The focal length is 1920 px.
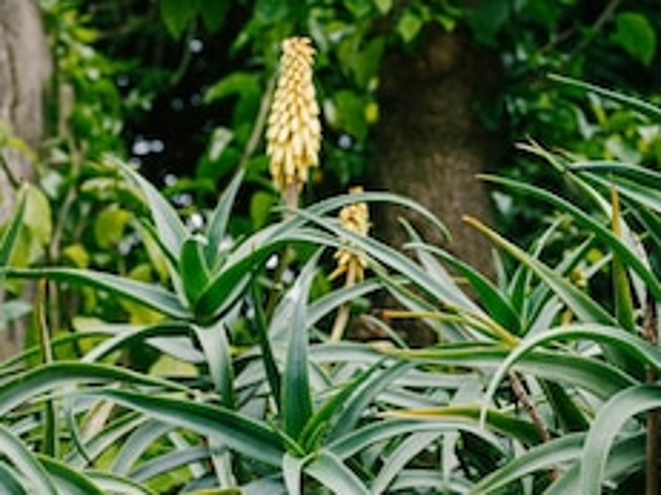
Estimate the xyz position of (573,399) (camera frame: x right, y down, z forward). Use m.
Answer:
(0.25, 0.15, 1.94)

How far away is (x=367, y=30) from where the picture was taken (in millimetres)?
3833

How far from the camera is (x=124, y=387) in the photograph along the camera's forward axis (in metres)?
2.03

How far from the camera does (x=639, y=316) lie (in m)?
2.20

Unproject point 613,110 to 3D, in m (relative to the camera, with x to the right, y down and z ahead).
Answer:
(0.64, -0.31, 4.34)

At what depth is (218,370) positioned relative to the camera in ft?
6.80

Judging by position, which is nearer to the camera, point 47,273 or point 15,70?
point 47,273

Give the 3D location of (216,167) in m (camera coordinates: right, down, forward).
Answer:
(-0.25, -0.17, 4.21)

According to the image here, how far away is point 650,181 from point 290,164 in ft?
1.24

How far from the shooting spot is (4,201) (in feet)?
13.5

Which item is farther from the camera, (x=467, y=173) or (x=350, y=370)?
(x=467, y=173)

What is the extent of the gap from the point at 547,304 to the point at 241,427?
0.35m

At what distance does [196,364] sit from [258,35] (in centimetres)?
218

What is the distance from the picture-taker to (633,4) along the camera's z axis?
5591 mm

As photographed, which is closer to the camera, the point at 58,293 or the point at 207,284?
the point at 207,284

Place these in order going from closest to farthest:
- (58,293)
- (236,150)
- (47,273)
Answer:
(47,273), (58,293), (236,150)

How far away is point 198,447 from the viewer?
2.14 m

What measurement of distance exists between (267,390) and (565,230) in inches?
66.4

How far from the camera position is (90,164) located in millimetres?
4157

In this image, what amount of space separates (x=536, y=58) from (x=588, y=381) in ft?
6.79

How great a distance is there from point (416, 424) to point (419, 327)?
4.33ft

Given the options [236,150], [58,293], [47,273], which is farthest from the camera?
[236,150]

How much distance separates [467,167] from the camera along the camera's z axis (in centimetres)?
377
